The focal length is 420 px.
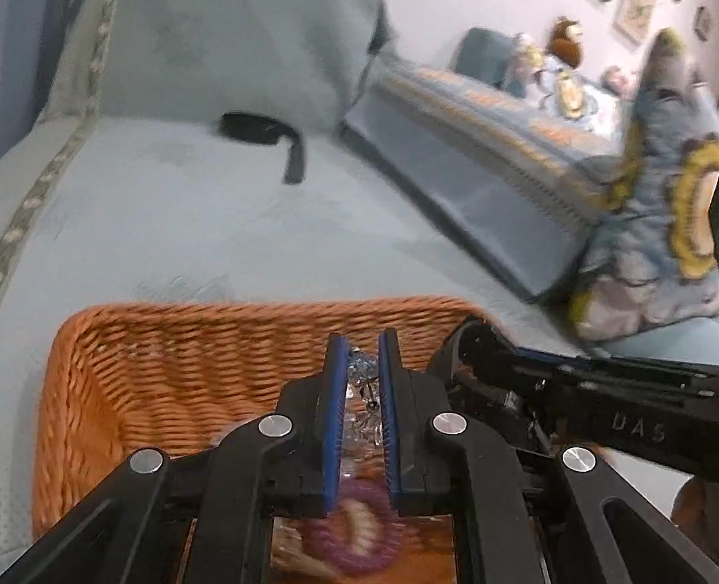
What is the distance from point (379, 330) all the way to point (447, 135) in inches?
22.00

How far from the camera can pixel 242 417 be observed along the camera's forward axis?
0.808 ft

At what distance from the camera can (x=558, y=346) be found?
1.489 feet

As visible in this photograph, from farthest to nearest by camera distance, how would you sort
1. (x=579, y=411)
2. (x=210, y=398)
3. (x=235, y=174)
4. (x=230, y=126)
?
(x=230, y=126)
(x=235, y=174)
(x=210, y=398)
(x=579, y=411)

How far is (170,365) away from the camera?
0.770 feet

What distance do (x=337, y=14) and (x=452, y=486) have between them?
109.7cm

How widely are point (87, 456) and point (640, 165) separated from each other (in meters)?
0.550

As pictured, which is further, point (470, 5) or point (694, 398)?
point (470, 5)

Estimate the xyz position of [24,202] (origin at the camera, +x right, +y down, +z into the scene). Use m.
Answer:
(-0.420, -0.095, 0.385)

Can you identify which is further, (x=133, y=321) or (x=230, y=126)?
(x=230, y=126)

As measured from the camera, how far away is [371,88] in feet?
3.150

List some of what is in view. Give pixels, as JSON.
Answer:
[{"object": "clear beaded bracelet", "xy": [362, 377]}, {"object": "purple coil hair tie", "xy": [366, 532]}]

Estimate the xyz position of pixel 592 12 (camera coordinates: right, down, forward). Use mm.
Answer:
(1049, -1204, 1320)

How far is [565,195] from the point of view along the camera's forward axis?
51.8 cm

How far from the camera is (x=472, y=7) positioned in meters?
1.152

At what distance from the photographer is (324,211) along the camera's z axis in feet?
1.910

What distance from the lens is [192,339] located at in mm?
236

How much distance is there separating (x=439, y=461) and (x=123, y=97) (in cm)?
98.3
